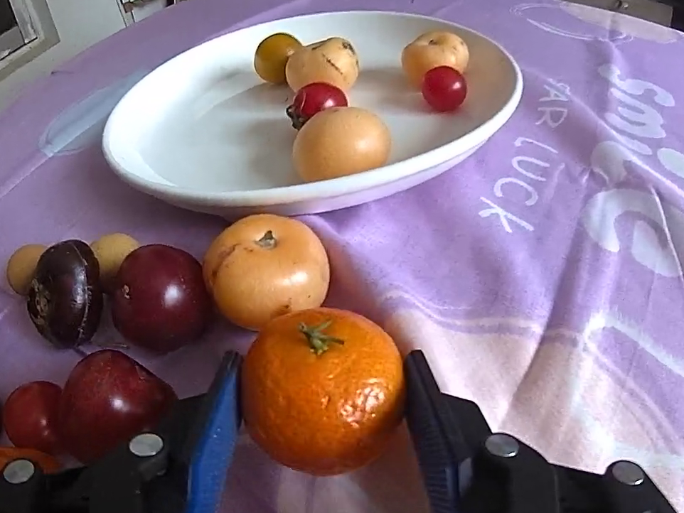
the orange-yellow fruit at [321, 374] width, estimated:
4.0 centimeters
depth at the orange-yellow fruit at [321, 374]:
9.7 centimeters
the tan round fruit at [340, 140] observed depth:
18.9 centimeters
